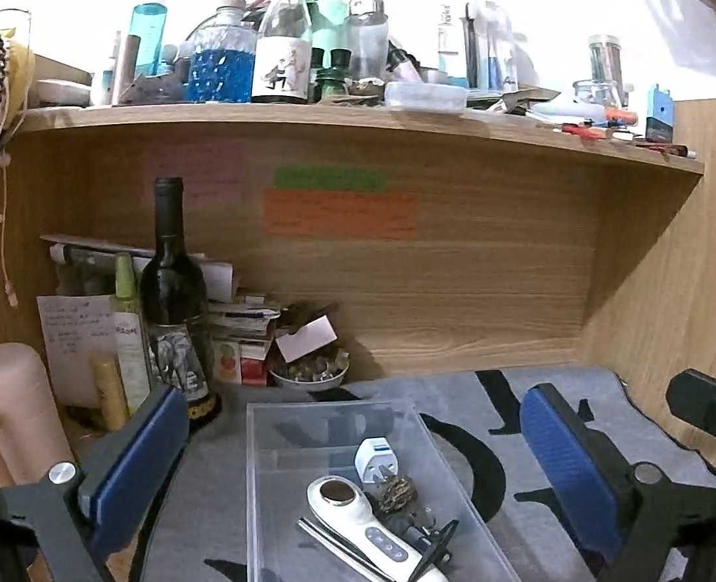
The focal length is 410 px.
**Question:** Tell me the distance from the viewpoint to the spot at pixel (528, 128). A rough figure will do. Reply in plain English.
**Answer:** The distance from the camera to the spot at pixel (528, 128) comes out to 31 centimetres.

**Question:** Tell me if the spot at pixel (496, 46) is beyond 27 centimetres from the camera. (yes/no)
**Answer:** yes

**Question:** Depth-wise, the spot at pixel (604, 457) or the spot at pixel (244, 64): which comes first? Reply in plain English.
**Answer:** In the depth comparison of the spot at pixel (604, 457) and the spot at pixel (244, 64), the closer one is the spot at pixel (604, 457).

